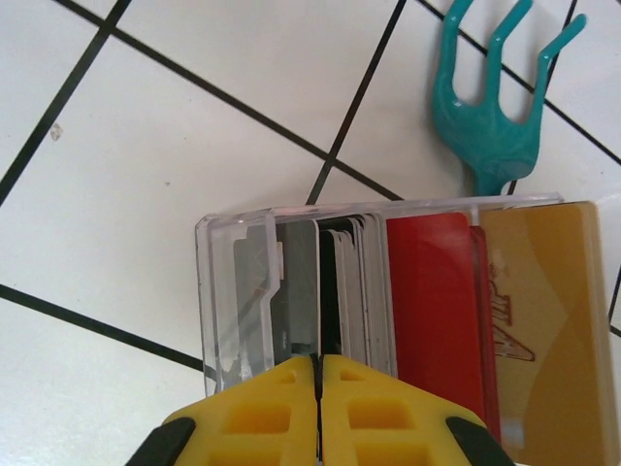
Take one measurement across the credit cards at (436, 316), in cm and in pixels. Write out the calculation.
Actual span: about 2.6 cm
Edges: (393, 320), (479, 314)
Span in pixels = sqrt((479 - 393)^2 + (320 - 314)^2) = 86 px
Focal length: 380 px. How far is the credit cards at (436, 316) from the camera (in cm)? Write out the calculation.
Distance from the camera = focal length * actual span / span in pixels = 380 * 2.6 / 86 = 11.5 cm
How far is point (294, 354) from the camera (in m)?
0.107
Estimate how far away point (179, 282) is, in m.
0.146
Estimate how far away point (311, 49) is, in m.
0.170
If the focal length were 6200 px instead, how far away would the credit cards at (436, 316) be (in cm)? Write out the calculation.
Distance from the camera = focal length * actual span / span in pixels = 6200 * 2.6 / 86 = 187.4 cm
